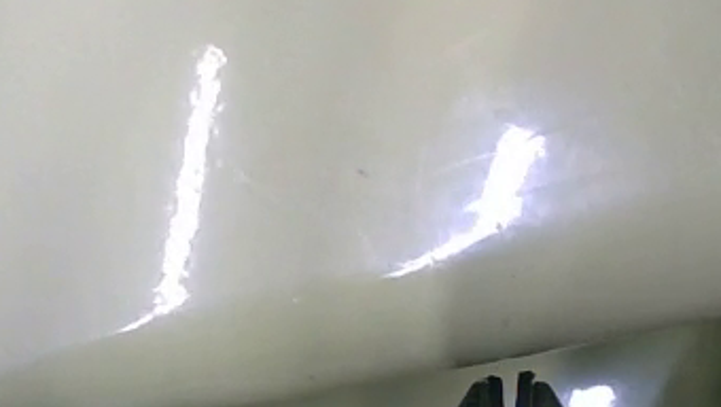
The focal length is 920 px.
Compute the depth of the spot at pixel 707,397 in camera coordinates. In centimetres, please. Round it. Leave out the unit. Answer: 21
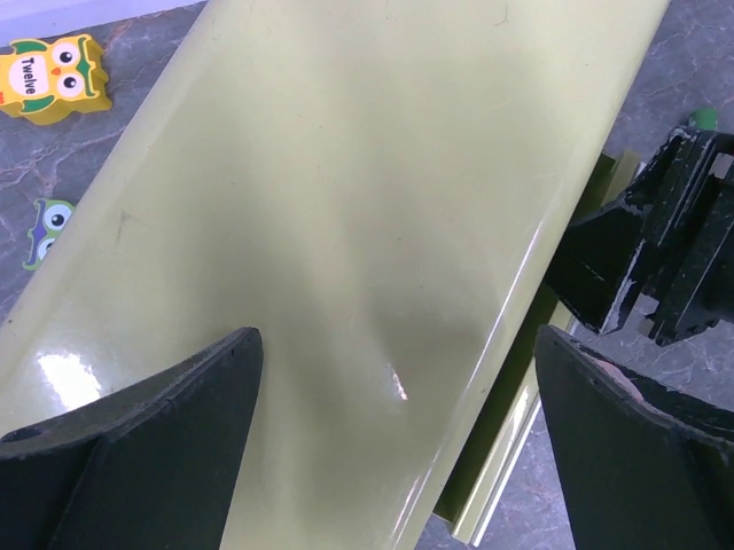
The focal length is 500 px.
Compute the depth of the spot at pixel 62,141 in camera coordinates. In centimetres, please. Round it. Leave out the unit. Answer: 36
